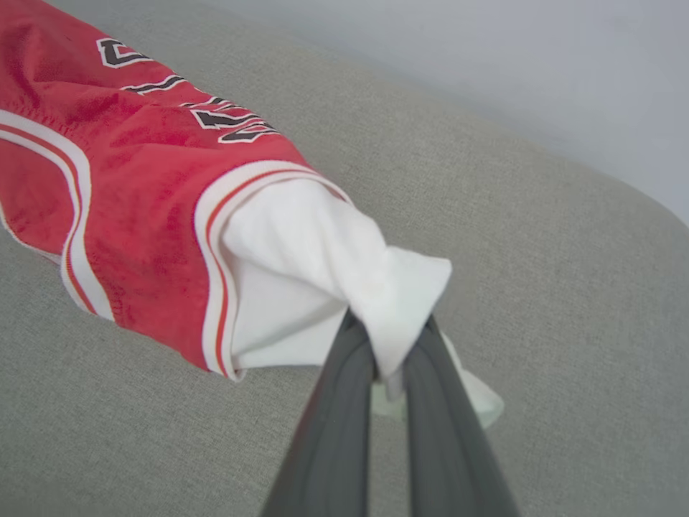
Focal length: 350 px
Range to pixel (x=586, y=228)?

~0.325 m

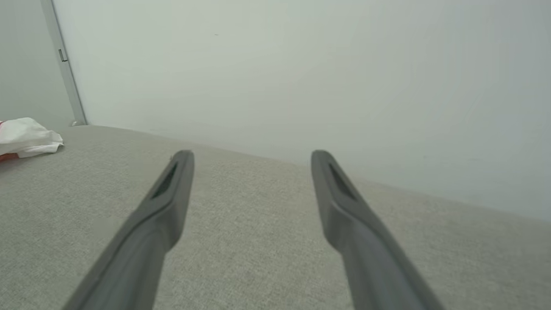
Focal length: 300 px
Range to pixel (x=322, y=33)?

~0.520 m

